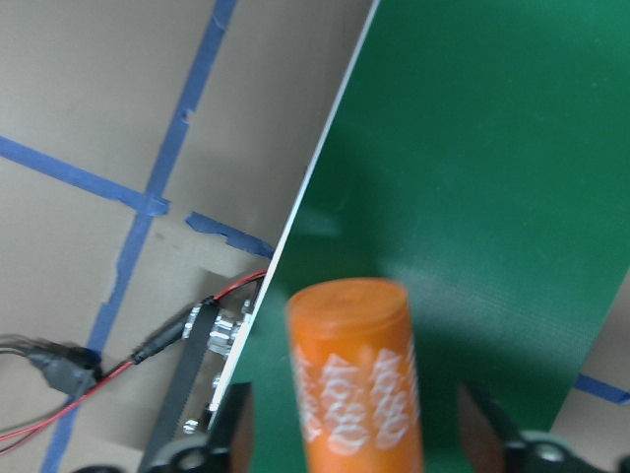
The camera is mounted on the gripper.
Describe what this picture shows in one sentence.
A blurry orange cylinder with pale markings sits between two dark gripper fingers over a green panel, with blue tape lines on a grey surface and red and black wires to the left.
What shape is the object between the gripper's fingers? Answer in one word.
Cylinder
What distance is the orange cylinder @ (355, 374) from the camera at (millimetres)? No need to be exact. Tell me briefly.
About 160 mm.
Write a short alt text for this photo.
An orange cylinder with white markings between dark gripper fingers, above a green board.
how far between the orange cylinder @ (355, 374) and the point at (540, 18)
(Unit: millimetres) No need to be exact. Answer in a sentence.
I'd say 172 mm.
From where this photo was taken, how far away is the point at (179, 317) (millimetres)? No need to be exact. Tell me briefly.
Roughly 279 mm.
